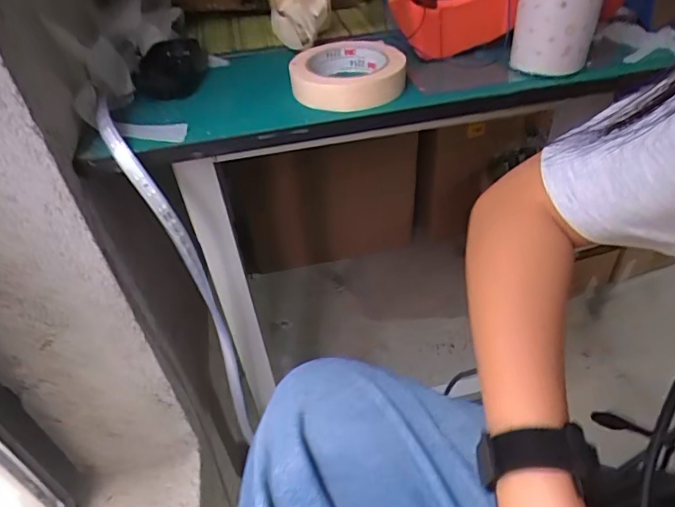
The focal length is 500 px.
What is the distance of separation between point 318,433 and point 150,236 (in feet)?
0.960

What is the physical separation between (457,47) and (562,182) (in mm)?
277

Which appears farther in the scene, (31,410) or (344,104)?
(31,410)

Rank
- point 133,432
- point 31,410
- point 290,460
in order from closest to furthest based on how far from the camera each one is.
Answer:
point 290,460, point 31,410, point 133,432

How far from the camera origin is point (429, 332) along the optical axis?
1.123 meters

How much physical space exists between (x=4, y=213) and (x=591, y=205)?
435mm

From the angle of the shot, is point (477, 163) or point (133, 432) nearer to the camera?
point (133, 432)

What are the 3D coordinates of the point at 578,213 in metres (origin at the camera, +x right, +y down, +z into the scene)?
(0.138, -0.023, 0.285)

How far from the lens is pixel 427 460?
35.4 centimetres

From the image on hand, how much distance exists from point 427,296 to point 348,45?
32.09 inches

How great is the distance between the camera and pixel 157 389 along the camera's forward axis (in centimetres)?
58.4

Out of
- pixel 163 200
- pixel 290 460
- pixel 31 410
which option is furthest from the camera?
pixel 31 410

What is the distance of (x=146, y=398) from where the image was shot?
588 mm

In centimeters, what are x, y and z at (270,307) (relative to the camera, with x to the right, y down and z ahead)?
(-15.6, 12.5, 116.3)

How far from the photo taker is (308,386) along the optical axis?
39.1cm

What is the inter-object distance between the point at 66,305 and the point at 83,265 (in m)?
0.055

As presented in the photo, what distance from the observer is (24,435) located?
54.8cm

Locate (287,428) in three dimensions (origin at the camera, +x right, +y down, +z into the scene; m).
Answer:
(-0.037, 0.130, 0.371)

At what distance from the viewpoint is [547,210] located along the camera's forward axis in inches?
11.82

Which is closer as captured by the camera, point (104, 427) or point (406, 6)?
point (406, 6)

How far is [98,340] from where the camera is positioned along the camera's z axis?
0.518m

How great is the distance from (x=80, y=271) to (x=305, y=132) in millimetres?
243

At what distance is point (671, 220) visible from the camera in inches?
10.38
